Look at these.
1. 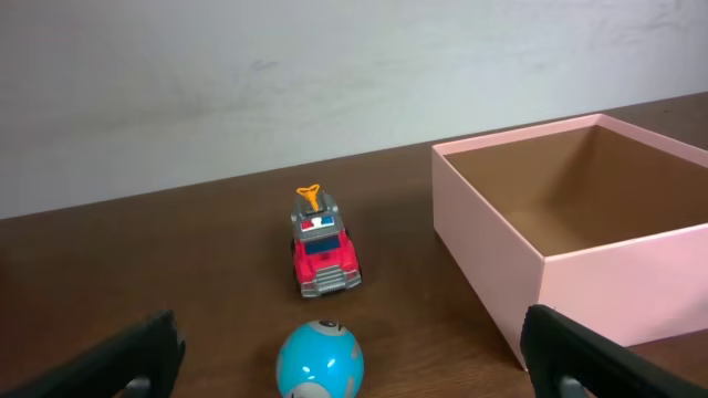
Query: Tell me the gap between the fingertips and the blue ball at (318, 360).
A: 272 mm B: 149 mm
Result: B
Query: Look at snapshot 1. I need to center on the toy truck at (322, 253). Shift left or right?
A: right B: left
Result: B
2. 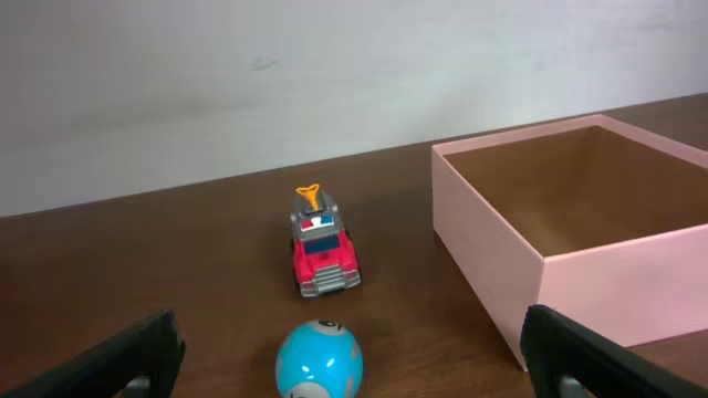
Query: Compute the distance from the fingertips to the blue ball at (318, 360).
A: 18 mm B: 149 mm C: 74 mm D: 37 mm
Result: B
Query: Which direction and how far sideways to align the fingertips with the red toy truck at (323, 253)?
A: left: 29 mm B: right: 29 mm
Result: A
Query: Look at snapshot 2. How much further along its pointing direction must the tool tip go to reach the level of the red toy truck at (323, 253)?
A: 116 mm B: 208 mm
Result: B
